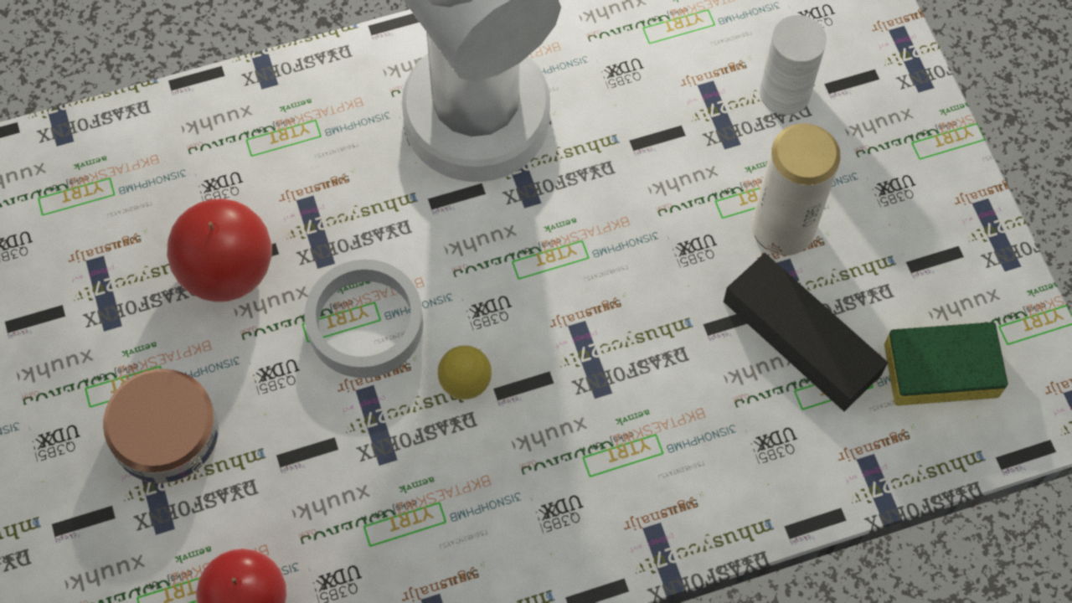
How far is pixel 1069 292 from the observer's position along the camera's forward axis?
2379 mm

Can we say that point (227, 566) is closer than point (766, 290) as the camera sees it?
Yes

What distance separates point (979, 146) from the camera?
59.75 inches

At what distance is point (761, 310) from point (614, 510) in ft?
0.653

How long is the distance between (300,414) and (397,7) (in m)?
1.245

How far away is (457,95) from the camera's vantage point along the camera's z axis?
142.1cm

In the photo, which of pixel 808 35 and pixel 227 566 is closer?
pixel 227 566

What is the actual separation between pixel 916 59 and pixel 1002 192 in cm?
14.3

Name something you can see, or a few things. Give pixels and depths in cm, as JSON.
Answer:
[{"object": "ball", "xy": [464, 372], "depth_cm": 138.6}, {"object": "cylinder", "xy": [792, 64], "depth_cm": 145.5}]

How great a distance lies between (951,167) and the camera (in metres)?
1.510

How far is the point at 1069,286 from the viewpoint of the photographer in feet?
7.817

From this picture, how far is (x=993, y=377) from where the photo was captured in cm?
140.2

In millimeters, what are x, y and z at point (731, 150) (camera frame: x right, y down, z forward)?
(166, -128, 1514)

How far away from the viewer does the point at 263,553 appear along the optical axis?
136.9cm

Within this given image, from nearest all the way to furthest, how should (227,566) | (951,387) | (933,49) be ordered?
(227,566), (951,387), (933,49)

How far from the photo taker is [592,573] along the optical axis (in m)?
1.365

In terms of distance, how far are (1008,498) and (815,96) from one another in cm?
91.5

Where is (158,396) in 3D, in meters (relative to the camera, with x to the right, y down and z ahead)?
(-0.292, 0.074, 1.382)
